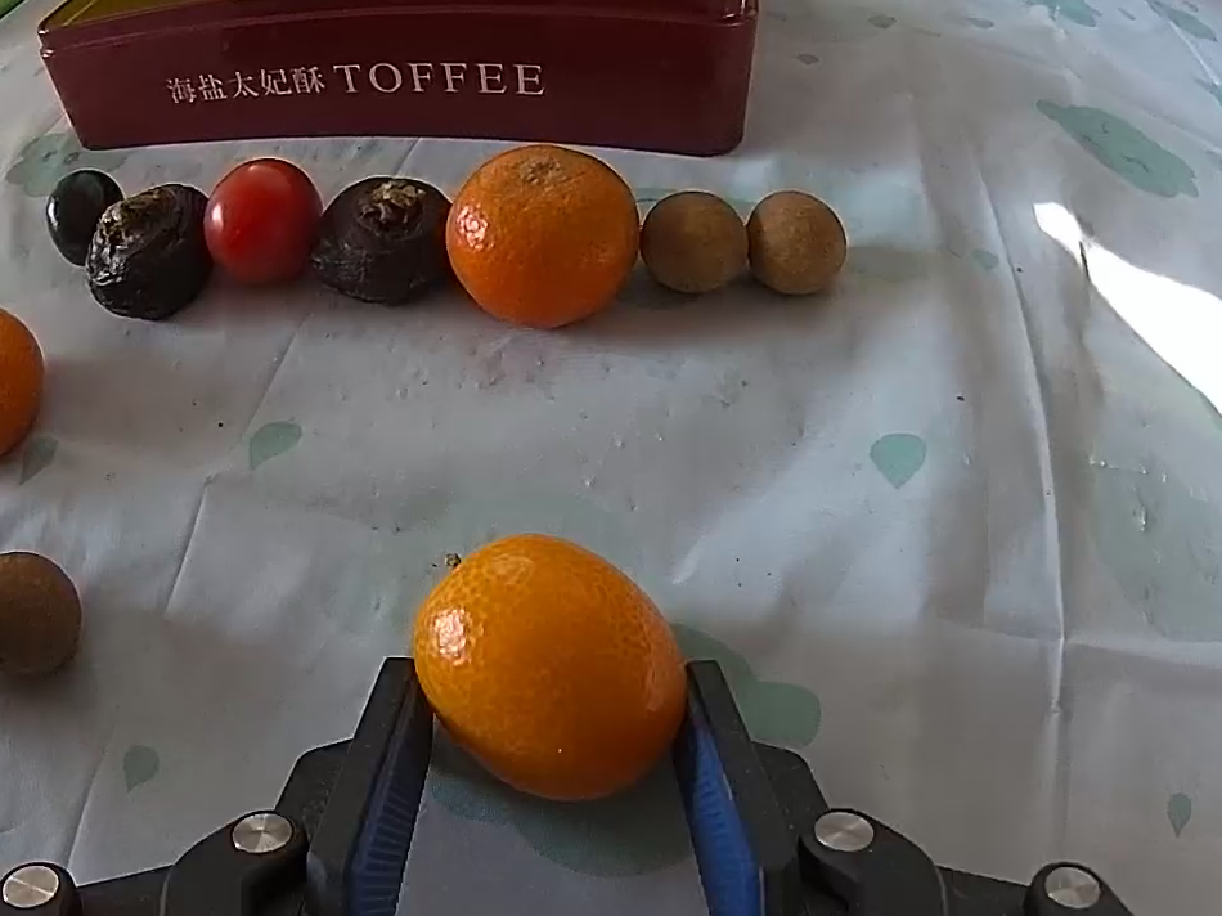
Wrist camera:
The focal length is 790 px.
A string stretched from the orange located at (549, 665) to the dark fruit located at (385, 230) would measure 111 mm.
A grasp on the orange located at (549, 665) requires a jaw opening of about 38 mm.
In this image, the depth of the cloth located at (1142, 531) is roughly 137 mm.
